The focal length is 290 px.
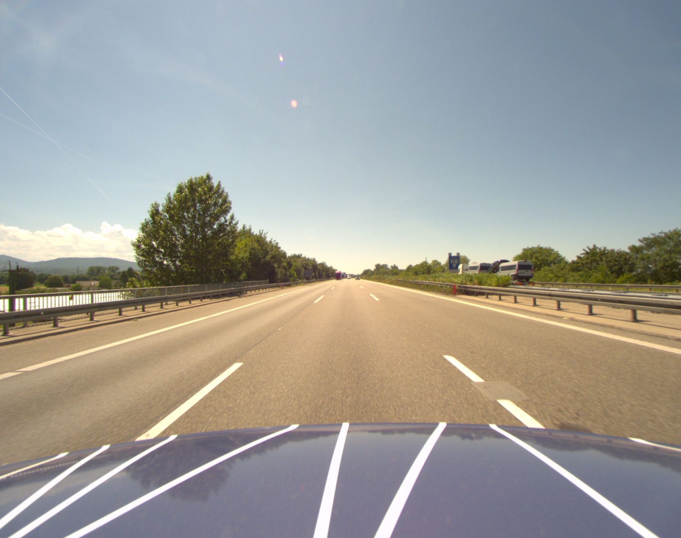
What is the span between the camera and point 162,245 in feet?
74.4

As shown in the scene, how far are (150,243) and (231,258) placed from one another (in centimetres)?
874

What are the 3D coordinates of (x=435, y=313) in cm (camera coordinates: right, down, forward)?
(388, 181, 1157)

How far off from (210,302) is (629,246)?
153 ft

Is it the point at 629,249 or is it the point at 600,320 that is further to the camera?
the point at 629,249

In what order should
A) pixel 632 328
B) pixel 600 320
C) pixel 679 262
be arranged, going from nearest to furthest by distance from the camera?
1. pixel 632 328
2. pixel 600 320
3. pixel 679 262

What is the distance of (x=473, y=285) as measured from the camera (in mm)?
17500

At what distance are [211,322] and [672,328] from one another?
45.4 ft

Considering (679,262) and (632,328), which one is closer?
(632,328)

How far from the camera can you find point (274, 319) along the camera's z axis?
11285 millimetres

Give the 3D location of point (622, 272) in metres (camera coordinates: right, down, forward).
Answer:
(33.76, 0.45, 33.71)

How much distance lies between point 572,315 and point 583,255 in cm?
3926

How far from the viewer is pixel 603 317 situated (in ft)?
28.4

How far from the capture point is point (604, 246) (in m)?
39.6

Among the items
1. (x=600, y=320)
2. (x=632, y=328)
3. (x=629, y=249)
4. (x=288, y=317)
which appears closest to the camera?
(x=632, y=328)

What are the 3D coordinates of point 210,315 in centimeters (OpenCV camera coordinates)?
(-607, 217, 1340)

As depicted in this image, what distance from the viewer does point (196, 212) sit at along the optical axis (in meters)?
26.1

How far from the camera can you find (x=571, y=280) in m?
37.5

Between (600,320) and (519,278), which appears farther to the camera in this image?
(519,278)

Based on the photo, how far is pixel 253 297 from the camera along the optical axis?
23.9 meters

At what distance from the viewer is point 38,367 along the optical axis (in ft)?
18.9

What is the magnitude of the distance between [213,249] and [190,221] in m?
3.90

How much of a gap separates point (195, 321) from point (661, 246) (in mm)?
47516
